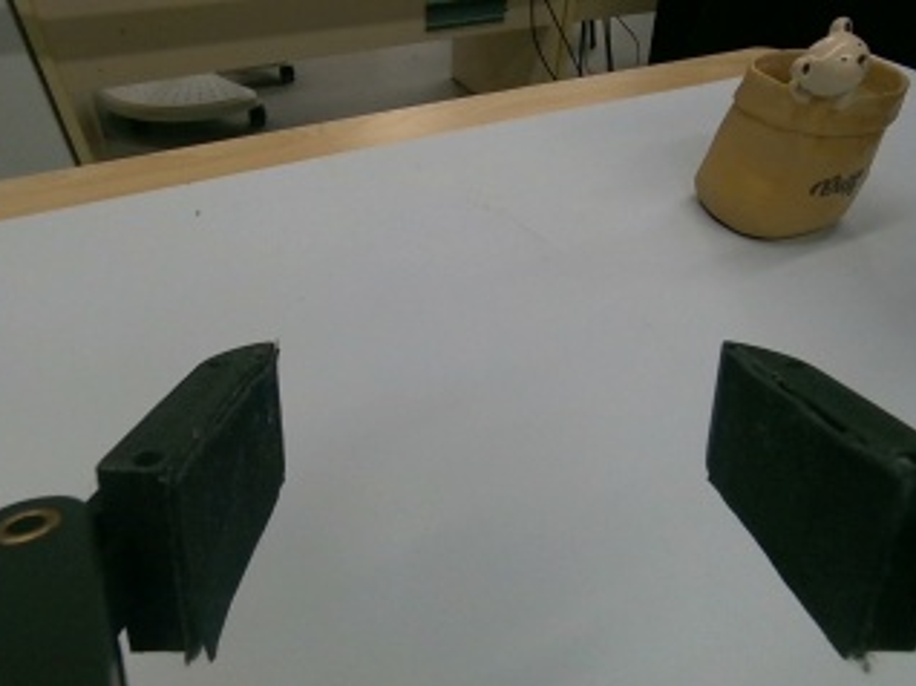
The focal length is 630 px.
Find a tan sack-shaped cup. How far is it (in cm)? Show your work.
Pixel: (782, 174)
Endpoints: (731, 108), (869, 175)
Span in pixels = sqrt((869 - 731)^2 + (175 - 108)^2) = 153 px
Real span ≈ 7.8 cm
Distance = focal length * real span / span in pixels = 630 * 7.8 / 153 = 32.1 cm
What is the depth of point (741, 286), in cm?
30.8
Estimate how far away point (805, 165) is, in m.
0.31
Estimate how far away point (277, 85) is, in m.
2.07
